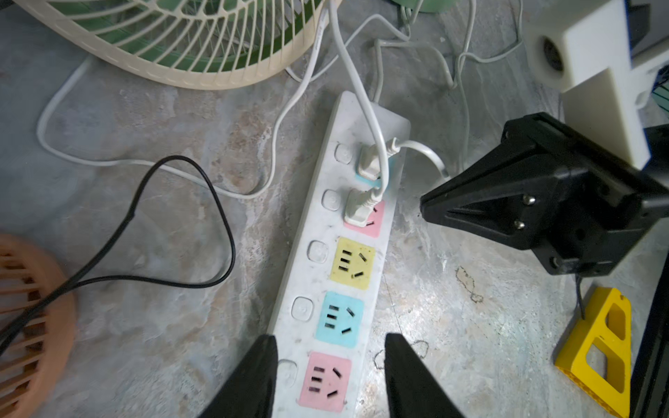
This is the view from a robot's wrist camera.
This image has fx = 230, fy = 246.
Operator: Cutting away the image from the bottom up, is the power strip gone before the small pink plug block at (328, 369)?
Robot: No
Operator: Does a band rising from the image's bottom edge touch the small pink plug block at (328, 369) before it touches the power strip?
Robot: Yes
